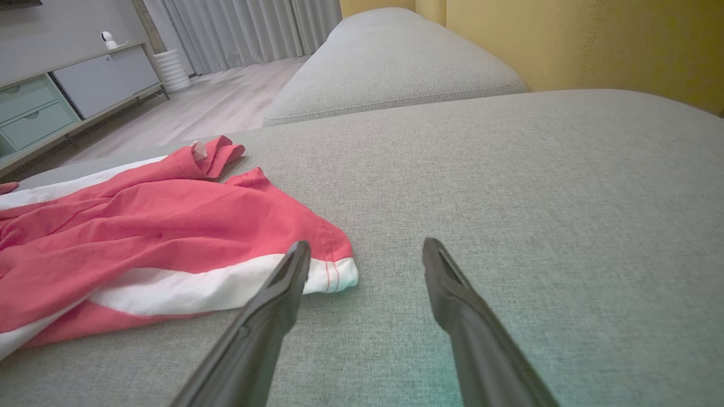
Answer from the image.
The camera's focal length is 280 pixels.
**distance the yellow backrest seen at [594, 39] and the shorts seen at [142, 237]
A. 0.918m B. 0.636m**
B

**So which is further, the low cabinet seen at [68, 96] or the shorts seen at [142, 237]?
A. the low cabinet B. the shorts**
A

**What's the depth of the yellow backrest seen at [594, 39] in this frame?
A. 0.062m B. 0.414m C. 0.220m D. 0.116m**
B

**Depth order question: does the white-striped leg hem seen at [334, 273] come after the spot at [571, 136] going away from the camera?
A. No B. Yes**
A

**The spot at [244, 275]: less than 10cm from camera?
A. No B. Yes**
A

